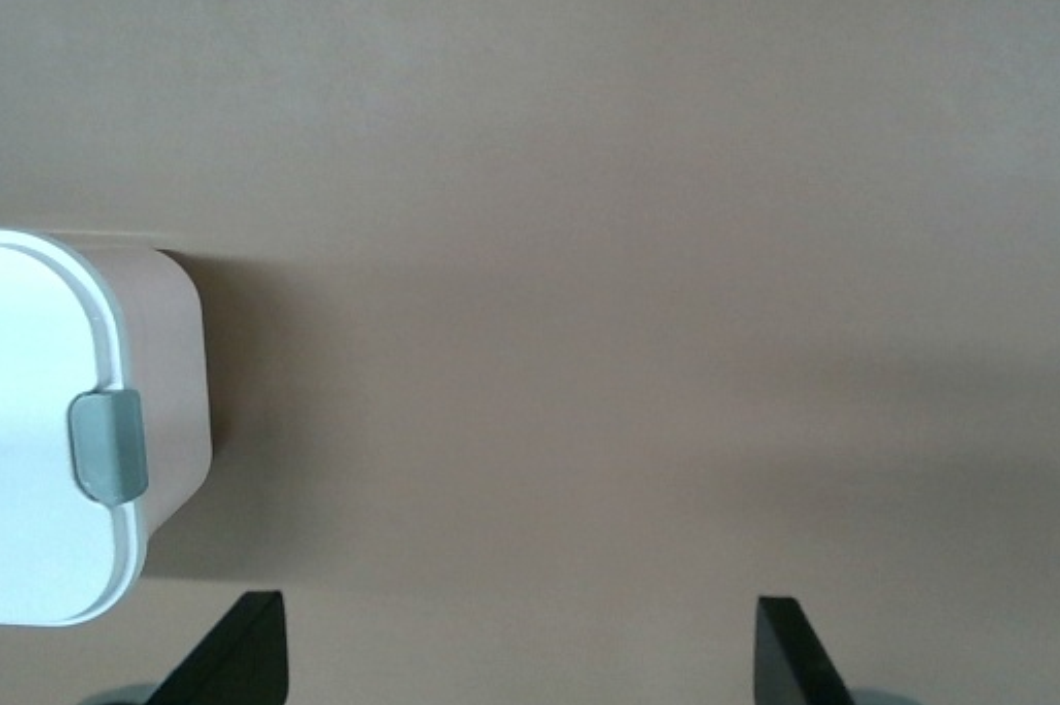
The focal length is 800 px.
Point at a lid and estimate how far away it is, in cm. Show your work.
Position in the image: (29, 421)
Edge pixels: (31, 236), (31, 623)
Apparent size = 623 - 236 = 387 px
True size: about 22.7 cm
Distance = focal length * true size / apparent size = 800 * 22.7 / 387 = 46.9 cm
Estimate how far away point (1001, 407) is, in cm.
55.7
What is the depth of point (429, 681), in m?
0.63
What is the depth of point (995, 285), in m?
0.54
